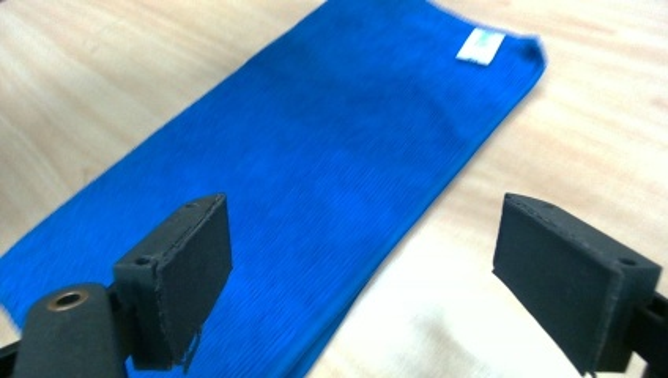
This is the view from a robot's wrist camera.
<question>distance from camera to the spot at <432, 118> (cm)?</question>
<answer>19.8 centimeters</answer>
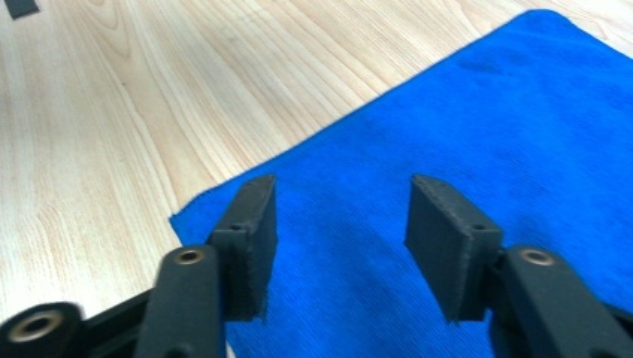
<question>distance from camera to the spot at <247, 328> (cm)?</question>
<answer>13.6 centimeters</answer>
